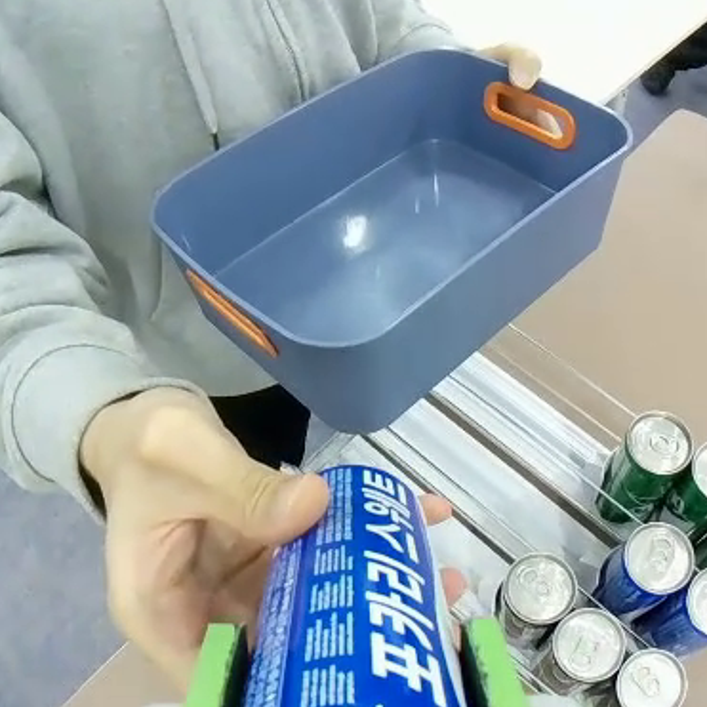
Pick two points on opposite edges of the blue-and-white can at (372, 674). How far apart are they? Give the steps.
Actual size ≈ 4.0 cm
Endpoints: (255, 658), (462, 687)
Apparent size = sqrt((462 - 255)^2 + (687 - 658)^2) = 209 px
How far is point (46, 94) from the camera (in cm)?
36.7
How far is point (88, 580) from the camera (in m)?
1.558
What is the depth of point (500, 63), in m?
0.443
